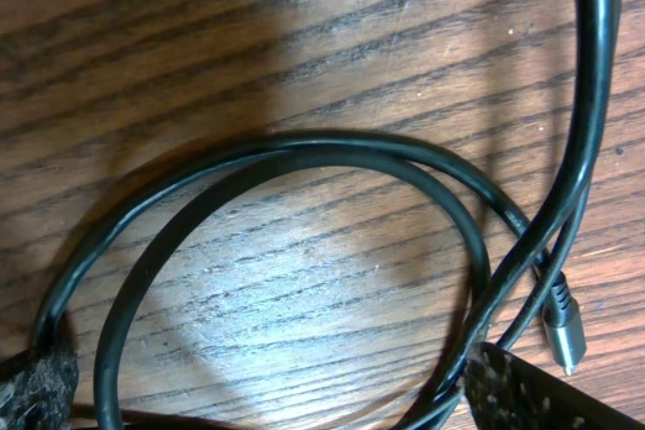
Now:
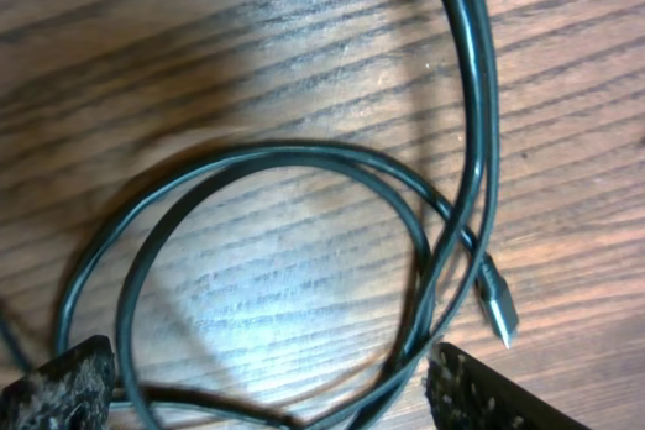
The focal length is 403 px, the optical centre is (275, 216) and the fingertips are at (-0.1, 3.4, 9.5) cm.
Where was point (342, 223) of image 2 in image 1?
[385, 233]
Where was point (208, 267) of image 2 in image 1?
[217, 285]
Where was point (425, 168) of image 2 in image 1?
[493, 167]
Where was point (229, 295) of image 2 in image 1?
[243, 318]
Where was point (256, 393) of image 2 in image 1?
[271, 424]
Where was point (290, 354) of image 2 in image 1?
[313, 382]
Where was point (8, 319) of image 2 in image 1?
out of view
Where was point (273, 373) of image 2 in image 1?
[292, 403]
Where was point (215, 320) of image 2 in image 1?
[226, 346]
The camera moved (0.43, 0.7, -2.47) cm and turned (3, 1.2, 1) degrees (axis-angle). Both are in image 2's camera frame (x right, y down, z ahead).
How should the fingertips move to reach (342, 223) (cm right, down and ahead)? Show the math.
Match in image 1: (385, 233)
Lens distortion: small
With the camera's turn undone = (385, 233) rotated by (-3, -1.2, -1) degrees = (377, 252)
Parallax in x = 377 - 342 = 35 px
Pixels from centre = 377 - 275 = 102 px
Depth = (focal length · move right - pixels from centre · move ahead) / parallax = (403 · 0.43 - 102 · (-2.47)) / 35 = (173.29 - (-251.94)) / 35 = 425.23 / 35 = 12.1 cm
Right of the camera = (x - centre x) · depth / focal length = (342 - 275) · 12.1 / 403 = 2.0 cm
Down from the camera = (y - centre y) · depth / focal length = (223 - 216) · 12.1 / 403 = 0.2 cm
From the fingertips = (right, down, depth) - fingertips = (2.0, 0.2, 12.1) - (-0.1, 3.4, 9.5) = (2.1, -3.2, 2.6) cm
If I closed now, would that point be between the fingertips? no
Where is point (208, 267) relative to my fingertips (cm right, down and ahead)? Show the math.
Match in image 1: (217, 285)
Lens distortion: small
With the camera's turn undone = (217, 285) rotated by (-3, -1.2, -1) degrees = (209, 308)
Parallax in y = 308 - 267 = 41 px
Pixels from centre = 308 - 216 = 92 px
Depth = (focal length · move down - pixels from centre · move ahead) / parallax = (403 · 0.7 - 92 · (-2.47)) / 41 = (282.1 - (-227.24)) / 41 = 509.34 / 41 = 12.4 cm
Right of the camera = (x - centre x) · depth / focal length = (208 - 275) · 12.4 / 403 = -2.1 cm
Down from the camera = (y - centre y) · depth / focal length = (267 - 216) · 12.4 / 403 = 1.6 cm
From the fingertips = (right, down, depth) - fingertips = (-2.1, 1.6, 12.4) - (-0.1, 3.4, 9.5) = (-2.0, -1.8, 2.9) cm
If I closed now, would that point be between the fingertips? no
